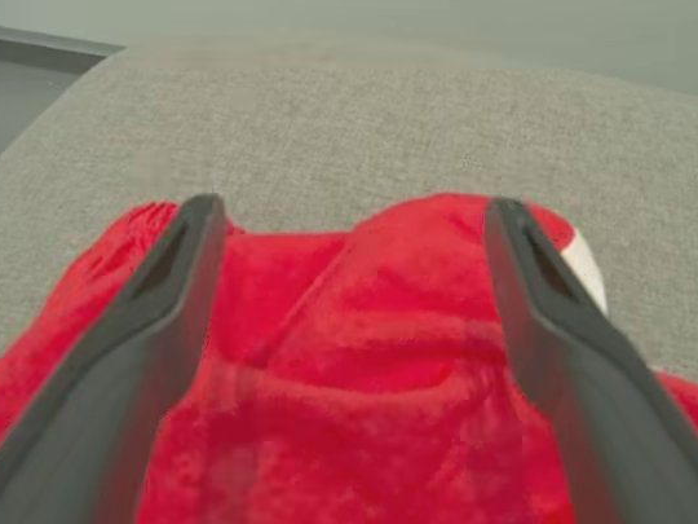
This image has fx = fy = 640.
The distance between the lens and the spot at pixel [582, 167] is 219 millimeters.
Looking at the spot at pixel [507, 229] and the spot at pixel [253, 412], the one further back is the spot at pixel [253, 412].
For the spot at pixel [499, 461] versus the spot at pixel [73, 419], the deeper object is the spot at pixel [499, 461].
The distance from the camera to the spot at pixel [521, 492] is 124 millimeters.
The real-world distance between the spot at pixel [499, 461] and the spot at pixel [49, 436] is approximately 88 millimeters.
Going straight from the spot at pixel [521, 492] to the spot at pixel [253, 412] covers 53 millimeters.
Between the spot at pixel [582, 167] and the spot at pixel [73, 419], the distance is 194 millimeters.
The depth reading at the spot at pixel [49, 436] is 67 millimeters.
